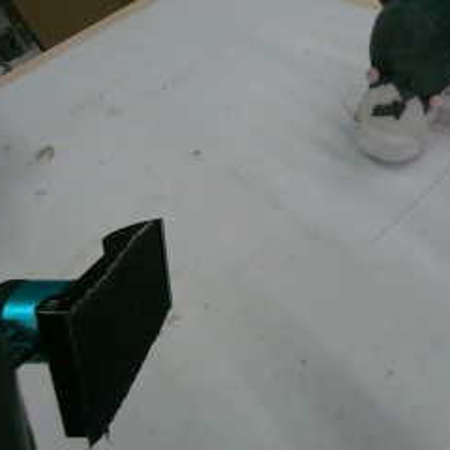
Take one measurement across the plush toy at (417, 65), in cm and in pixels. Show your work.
True size ~ 5.2 cm
Edges: (372, 40), (449, 83)
Size in pixels = sqrt((449 - 372)**2 + (83 - 40)**2) = 88 px
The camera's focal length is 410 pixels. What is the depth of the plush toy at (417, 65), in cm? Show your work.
Depth = focal length * true size / size in pixels = 410 * 5.2 / 88 = 24.2 cm
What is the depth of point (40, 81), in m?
0.463
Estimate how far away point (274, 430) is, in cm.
19.2
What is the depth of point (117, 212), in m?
0.306
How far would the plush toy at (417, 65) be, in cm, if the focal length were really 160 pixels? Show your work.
Depth = focal length * true size / size in pixels = 160 * 5.2 / 88 = 9.5 cm
